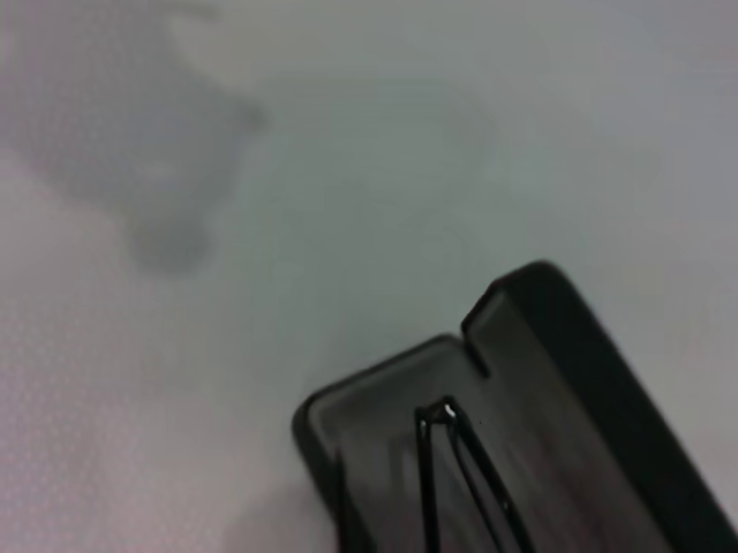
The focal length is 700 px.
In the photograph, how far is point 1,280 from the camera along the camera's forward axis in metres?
0.169

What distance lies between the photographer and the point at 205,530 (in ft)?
0.543

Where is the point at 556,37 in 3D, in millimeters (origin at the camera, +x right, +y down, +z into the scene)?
(69, -92, 270)

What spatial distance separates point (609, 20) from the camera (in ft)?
0.937

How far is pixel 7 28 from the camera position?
191 mm

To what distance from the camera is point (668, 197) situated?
262mm

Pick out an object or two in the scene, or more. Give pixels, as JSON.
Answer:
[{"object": "glasses", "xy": [484, 463]}]

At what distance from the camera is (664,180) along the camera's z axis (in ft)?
0.868

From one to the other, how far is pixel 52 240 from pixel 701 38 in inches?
10.74

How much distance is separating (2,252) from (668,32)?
0.267m

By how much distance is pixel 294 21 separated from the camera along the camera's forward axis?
0.227m

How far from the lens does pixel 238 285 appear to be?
18.9cm

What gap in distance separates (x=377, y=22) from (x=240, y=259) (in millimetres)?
102

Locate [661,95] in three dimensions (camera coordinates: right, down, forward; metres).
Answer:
(0.114, -0.073, 0.282)
